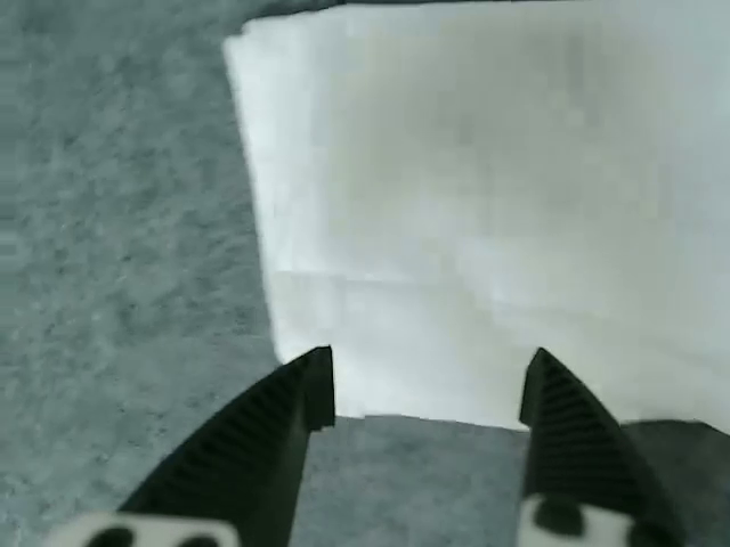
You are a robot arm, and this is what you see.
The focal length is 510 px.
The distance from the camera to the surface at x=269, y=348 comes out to eighteen centimetres.
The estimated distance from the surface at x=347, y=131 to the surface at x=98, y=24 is eight centimetres.
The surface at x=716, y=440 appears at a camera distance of nineteen centimetres.
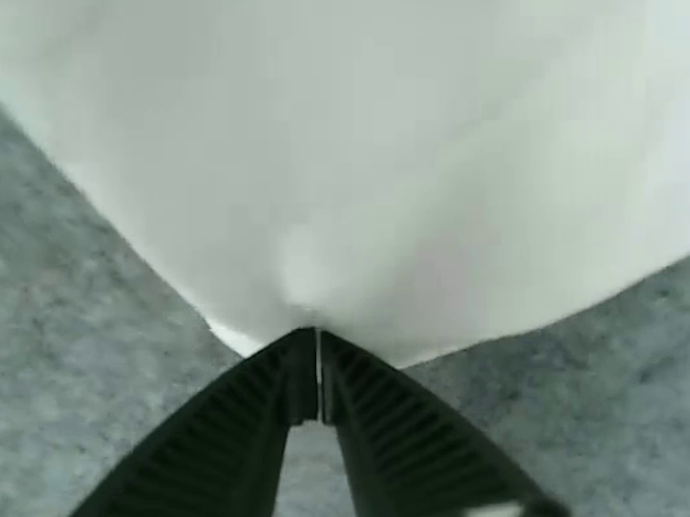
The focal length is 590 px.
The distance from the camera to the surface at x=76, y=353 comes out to fourteen centimetres.
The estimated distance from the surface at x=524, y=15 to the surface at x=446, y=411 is seven centimetres.
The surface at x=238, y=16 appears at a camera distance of ten centimetres.
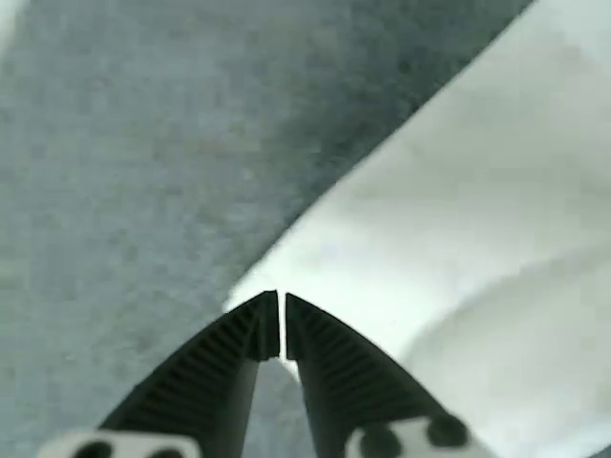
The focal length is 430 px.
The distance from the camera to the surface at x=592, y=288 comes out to fifteen centimetres.
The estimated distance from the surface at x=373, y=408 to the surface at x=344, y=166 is eleven centimetres.
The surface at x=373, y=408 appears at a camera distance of nine centimetres.
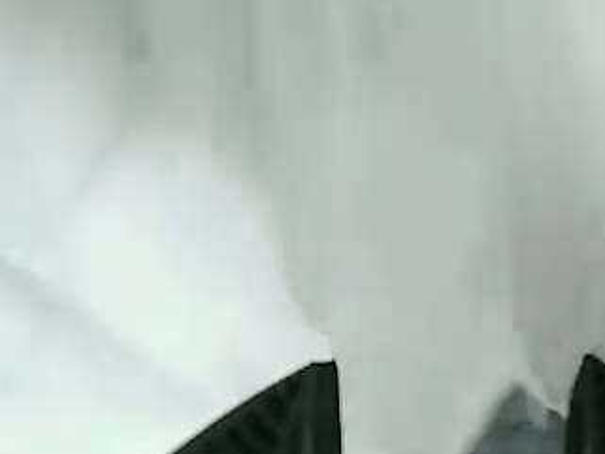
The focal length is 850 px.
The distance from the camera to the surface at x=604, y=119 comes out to fifteen centimetres.
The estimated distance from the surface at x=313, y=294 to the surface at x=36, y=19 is seven centimetres.
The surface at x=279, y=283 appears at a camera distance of sixteen centimetres.
